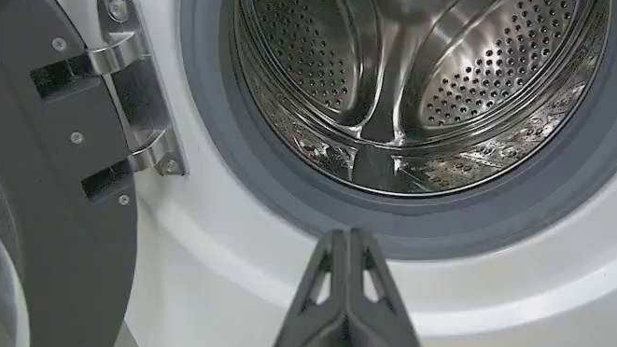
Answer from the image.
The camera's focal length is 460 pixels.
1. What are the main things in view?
Washing machine, metal drum, grey seal, open door, hinge, gripper
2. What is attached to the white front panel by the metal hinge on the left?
The open, dark grey door is attached to it by the hinge.
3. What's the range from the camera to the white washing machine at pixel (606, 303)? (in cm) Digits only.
36.1
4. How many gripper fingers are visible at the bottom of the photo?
Two fingers
